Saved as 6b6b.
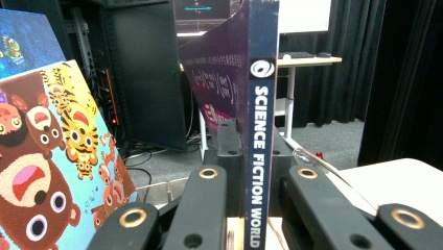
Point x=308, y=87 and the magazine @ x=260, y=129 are 2274 millimeters apart.
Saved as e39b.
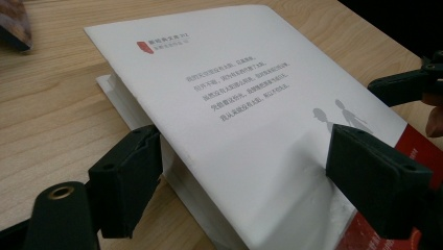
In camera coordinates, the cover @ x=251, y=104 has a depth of 103 millimeters.
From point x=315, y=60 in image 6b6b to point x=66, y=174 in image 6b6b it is 1531 millimeters.
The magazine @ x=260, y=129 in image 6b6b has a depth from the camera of 63 millimeters.
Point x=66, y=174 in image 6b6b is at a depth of 135 millimeters.
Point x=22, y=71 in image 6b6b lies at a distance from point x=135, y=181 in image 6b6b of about 1545 millimeters.
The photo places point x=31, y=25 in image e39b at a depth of 142 millimeters.
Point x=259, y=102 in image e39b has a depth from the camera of 105 millimeters.
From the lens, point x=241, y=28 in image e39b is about 149 millimeters away.
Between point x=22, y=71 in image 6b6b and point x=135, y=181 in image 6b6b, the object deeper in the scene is point x=135, y=181 in image 6b6b.
